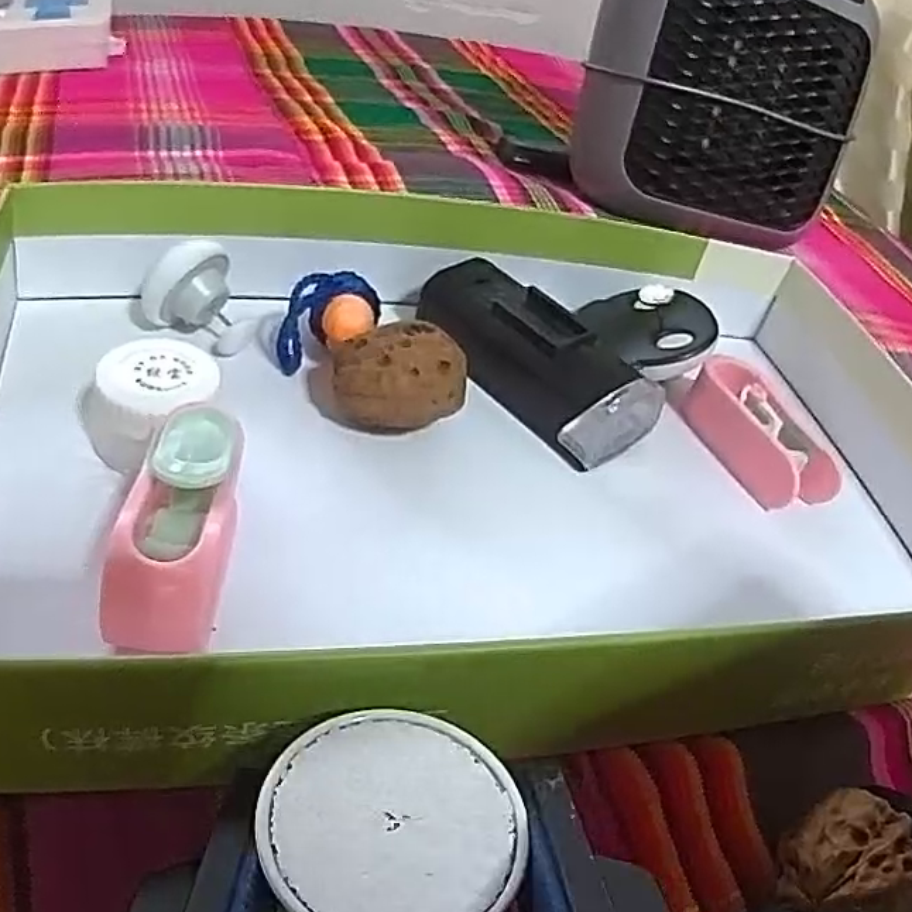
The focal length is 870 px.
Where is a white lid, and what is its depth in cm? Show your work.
Location: (390, 825)
Edge pixels: (256, 835), (527, 835)
Span in pixels = 527 - 256 = 271 px
Physical span ~ 3.4 cm
Depth = focal length * physical span / span in pixels = 870 * 3.4 / 271 = 10.9 cm
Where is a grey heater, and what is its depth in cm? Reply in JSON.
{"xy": [727, 48], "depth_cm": 26.1}
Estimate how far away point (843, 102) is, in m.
0.277
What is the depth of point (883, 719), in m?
0.172
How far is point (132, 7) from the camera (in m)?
0.475
